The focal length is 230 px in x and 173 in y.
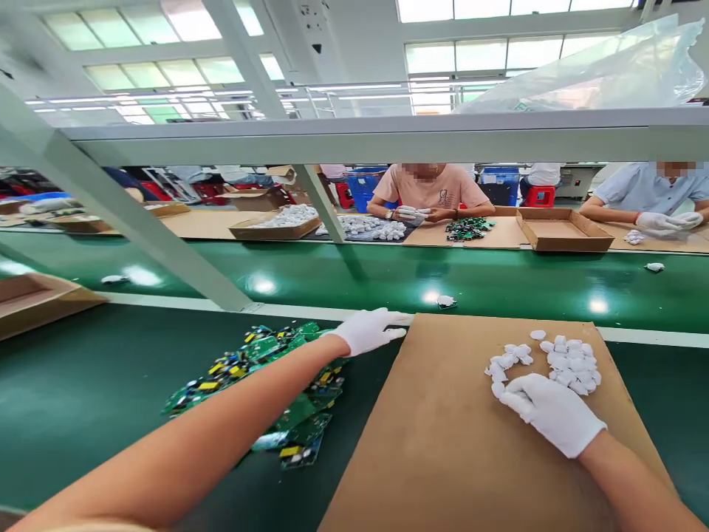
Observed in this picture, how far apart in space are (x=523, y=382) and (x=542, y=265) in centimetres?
63.0

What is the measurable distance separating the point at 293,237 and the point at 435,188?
698 millimetres

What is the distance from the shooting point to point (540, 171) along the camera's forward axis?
213.0cm

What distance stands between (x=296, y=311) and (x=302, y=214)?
879 millimetres

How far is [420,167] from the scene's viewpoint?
0.995m

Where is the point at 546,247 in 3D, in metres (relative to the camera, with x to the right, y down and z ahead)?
(0.576, -0.083, 0.570)

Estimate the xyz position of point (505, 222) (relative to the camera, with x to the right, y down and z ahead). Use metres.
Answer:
(0.613, -0.259, 0.849)

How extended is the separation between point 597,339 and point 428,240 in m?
0.668

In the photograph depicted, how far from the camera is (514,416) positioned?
25.4 cm

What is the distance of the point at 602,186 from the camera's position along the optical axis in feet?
2.185

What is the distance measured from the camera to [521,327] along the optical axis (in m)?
0.356

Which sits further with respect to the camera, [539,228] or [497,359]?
[539,228]

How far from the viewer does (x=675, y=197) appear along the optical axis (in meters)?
0.518

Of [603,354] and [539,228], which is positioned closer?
[603,354]

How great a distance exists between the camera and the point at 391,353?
44.8 centimetres

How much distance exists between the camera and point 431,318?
45.4cm

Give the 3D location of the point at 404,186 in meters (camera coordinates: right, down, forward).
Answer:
(0.231, -0.527, 1.167)

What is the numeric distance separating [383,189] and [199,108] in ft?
17.658

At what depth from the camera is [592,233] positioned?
0.576 meters

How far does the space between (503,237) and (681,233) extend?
0.698m
